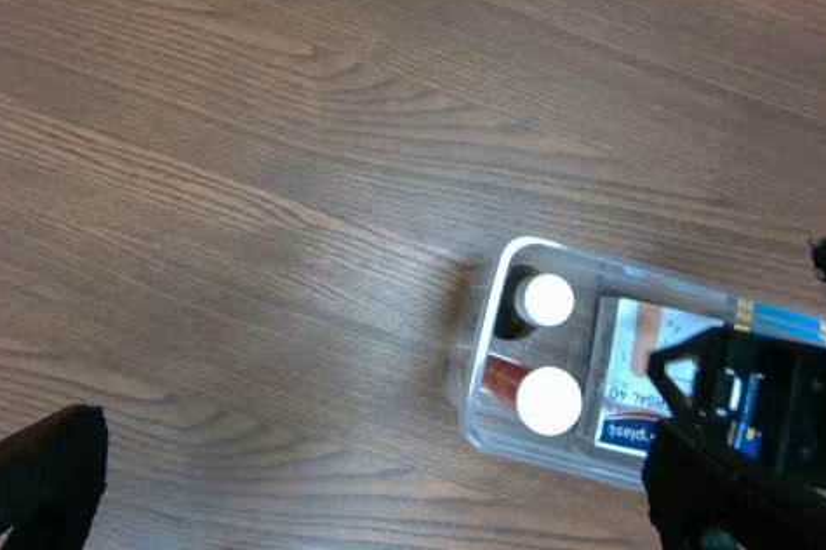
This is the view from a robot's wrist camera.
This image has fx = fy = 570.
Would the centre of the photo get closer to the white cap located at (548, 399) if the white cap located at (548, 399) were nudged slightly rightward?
no
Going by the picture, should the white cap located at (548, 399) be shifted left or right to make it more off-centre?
right
